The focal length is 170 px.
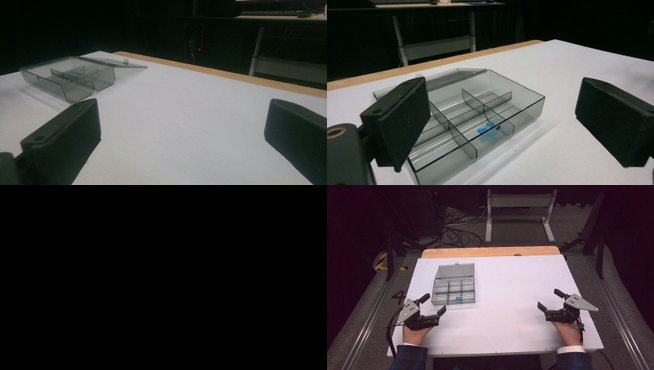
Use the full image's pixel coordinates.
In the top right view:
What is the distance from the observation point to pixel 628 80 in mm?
386

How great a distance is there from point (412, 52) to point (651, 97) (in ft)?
5.824

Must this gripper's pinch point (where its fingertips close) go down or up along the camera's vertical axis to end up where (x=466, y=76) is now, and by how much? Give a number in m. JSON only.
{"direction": "up", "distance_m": 0.023}

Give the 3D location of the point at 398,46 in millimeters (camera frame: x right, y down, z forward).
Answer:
(-934, -466, 1685)

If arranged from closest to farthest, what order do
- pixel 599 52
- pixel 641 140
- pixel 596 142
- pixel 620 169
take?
pixel 641 140 → pixel 620 169 → pixel 596 142 → pixel 599 52

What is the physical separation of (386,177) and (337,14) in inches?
41.55

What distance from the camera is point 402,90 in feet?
0.249

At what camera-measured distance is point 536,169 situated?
18.9 cm

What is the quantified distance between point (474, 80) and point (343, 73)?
1.832 m

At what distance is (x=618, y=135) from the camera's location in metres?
0.070

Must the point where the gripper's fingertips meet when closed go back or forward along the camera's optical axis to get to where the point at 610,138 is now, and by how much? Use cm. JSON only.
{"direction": "back", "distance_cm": 3.4}

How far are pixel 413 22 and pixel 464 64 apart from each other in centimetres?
183.1

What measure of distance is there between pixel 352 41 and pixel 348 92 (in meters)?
1.576

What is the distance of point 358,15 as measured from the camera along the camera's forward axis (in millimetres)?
888

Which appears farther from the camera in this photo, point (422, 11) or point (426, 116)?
point (422, 11)

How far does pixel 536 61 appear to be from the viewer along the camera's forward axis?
0.490 meters

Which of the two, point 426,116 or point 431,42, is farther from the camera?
point 431,42

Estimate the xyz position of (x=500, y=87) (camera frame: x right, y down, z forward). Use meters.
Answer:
(0.019, -0.009, 0.303)

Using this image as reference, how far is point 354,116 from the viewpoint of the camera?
26.6 centimetres

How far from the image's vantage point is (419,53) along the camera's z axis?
67.09 inches

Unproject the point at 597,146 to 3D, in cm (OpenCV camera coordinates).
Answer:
(14.0, 7.1, 21.8)

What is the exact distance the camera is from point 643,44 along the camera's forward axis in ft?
2.322

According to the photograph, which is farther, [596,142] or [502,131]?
[596,142]

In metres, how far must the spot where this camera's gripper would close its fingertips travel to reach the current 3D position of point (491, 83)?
0.213

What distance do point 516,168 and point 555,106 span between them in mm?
151

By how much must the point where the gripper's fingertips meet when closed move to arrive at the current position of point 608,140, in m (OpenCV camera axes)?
(0.049, 0.026, -0.033)

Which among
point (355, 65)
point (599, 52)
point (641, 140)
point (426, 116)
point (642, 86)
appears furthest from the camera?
point (355, 65)
